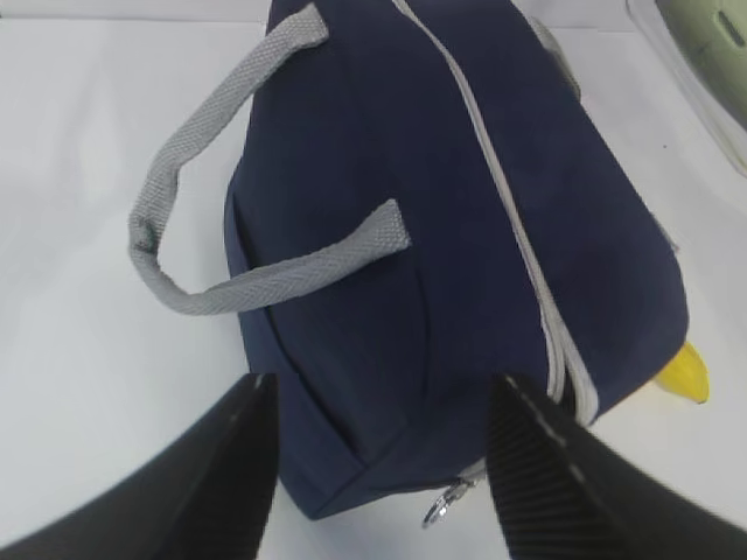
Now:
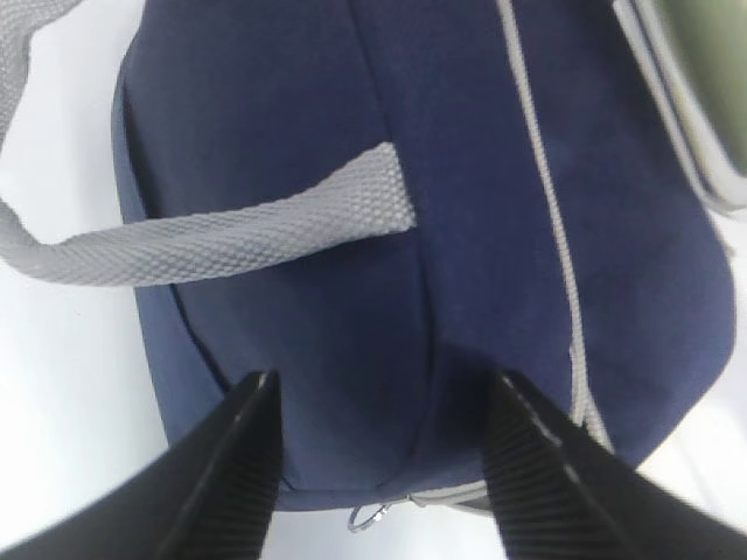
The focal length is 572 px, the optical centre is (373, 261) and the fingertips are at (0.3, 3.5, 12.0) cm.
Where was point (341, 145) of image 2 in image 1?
[364, 204]
